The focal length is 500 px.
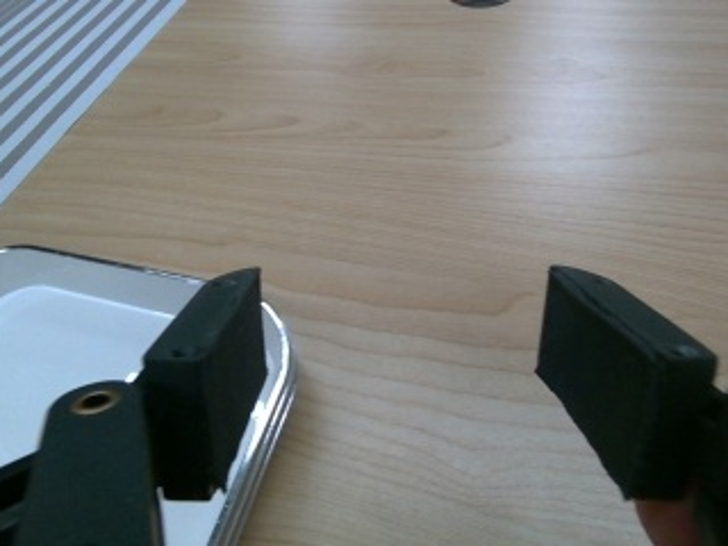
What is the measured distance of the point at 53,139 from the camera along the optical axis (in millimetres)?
298

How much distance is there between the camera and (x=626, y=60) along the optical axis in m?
0.28

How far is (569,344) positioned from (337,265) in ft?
0.45

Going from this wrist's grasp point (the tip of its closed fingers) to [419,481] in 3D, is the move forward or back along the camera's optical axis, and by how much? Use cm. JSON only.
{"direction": "forward", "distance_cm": 4.7}

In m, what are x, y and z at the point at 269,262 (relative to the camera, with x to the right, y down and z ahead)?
(-0.042, -0.005, 0.221)

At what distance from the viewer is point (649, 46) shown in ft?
0.94

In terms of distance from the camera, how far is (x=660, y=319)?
76 millimetres

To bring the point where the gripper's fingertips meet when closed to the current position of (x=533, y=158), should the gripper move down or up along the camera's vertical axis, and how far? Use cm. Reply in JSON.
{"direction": "up", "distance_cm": 6.3}

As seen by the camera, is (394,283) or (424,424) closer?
(424,424)

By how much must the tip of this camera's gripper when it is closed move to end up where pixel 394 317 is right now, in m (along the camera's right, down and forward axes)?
(0.004, 0.011, 0.085)

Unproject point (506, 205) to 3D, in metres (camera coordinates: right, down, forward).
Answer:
(0.065, -0.031, 0.226)

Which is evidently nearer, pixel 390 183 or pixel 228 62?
pixel 390 183

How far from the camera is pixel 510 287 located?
0.655ft

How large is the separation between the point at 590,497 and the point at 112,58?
0.39 m

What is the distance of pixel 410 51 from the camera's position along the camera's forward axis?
1.027 feet

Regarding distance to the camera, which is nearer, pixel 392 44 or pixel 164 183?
pixel 164 183

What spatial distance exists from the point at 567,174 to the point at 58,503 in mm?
235

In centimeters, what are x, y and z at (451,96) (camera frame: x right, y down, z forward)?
(5.0, -10.0, 27.9)

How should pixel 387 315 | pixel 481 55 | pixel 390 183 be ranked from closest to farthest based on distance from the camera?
1. pixel 387 315
2. pixel 390 183
3. pixel 481 55

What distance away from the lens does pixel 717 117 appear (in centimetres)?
24.6

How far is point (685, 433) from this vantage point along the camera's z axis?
0.225 feet

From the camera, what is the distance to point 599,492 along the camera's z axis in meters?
0.15

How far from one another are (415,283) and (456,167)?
73mm

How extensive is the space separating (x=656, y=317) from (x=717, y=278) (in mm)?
147

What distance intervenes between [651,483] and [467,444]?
0.10 metres

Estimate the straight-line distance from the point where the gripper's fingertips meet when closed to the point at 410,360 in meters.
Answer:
0.08

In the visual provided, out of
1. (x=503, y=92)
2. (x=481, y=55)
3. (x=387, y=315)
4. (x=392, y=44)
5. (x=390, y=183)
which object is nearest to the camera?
(x=387, y=315)
